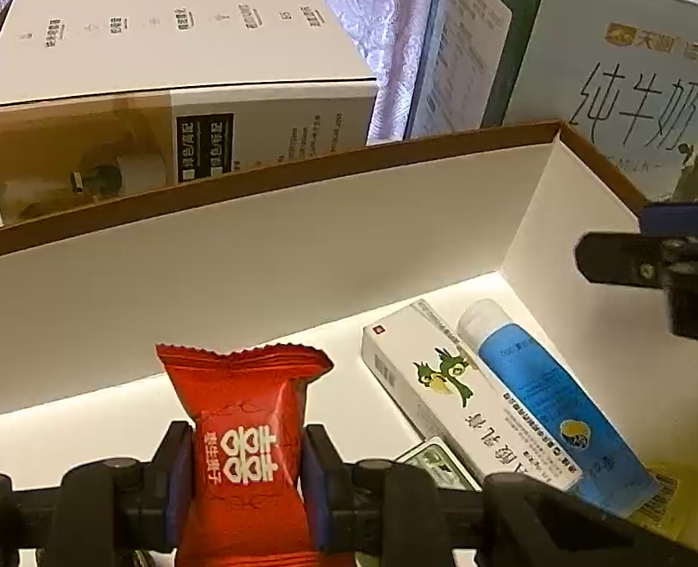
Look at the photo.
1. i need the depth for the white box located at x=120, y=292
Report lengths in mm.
243 millimeters
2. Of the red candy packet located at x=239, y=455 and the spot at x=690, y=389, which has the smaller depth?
the red candy packet located at x=239, y=455
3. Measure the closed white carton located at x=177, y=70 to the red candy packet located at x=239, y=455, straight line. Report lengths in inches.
7.2 inches
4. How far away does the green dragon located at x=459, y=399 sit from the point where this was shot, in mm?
281 millimeters
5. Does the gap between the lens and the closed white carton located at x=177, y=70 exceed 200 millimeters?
yes
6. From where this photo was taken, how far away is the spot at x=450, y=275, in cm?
36.3 centimeters
